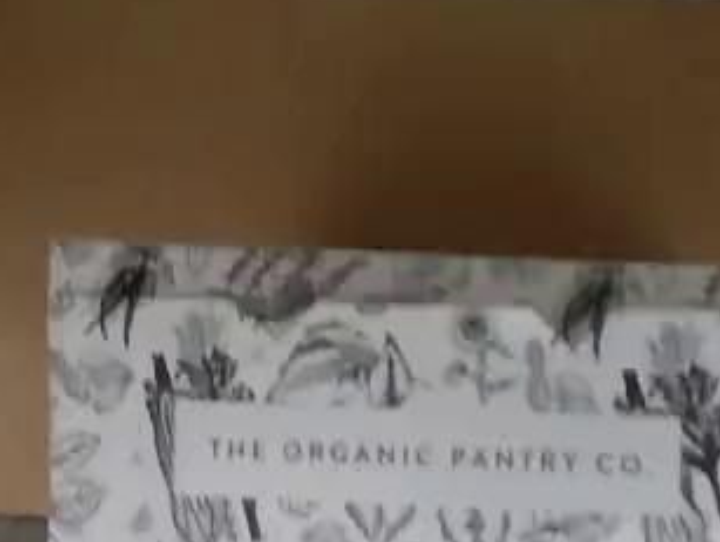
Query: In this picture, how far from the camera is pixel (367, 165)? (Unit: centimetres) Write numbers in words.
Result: forty centimetres
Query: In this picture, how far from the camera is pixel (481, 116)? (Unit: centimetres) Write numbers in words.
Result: forty centimetres
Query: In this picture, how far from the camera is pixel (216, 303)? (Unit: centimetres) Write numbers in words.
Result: twenty-two centimetres
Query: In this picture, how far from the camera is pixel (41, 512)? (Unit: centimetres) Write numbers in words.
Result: forty-two centimetres
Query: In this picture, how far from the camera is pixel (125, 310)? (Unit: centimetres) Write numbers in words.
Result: twenty-two centimetres
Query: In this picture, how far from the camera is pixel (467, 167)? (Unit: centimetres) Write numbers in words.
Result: forty centimetres
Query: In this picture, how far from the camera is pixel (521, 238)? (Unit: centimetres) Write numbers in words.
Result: thirty-nine centimetres
